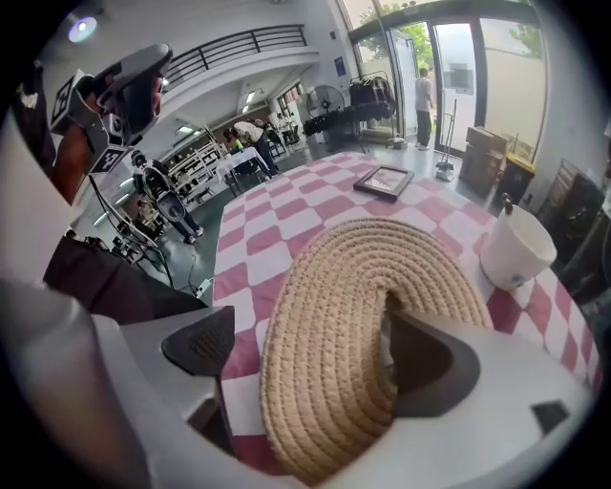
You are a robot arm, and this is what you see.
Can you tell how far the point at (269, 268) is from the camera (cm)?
roughly 24cm
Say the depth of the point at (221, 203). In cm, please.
roughly 298cm
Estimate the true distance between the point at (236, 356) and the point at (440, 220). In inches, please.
roughly 16in
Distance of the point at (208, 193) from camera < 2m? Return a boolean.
false
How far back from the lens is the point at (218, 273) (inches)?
roughly 10in
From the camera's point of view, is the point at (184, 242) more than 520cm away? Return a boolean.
false
